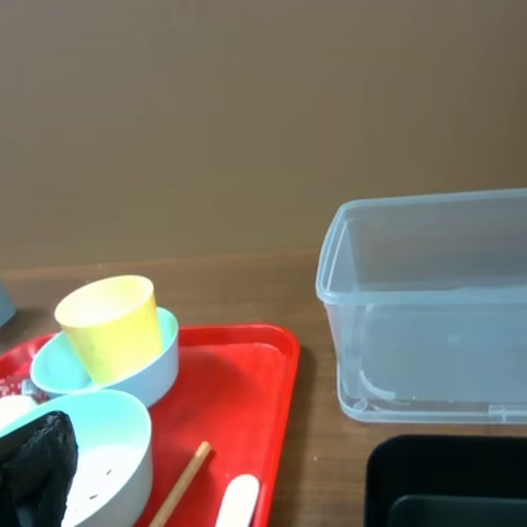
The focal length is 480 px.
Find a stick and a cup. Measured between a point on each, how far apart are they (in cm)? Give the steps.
Stick: pixel (201, 453), depth ≈ 32.5 cm
Cup: pixel (107, 314), depth ≈ 36.6 cm
Offset in the image plane ≈ 12.2 cm
Depth offset = 36.6 - 32.5 = 4.1 cm
Straight-line distance = √(offset in the image plane² + depth offset²) = √(12.2² + 4.1²) = 12.9 cm
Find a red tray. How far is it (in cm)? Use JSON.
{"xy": [224, 407], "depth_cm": 37.3}
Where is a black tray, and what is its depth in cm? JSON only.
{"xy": [445, 480], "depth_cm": 27.2}
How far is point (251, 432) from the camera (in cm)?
34.5
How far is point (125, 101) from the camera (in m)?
0.577
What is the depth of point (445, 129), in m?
0.547
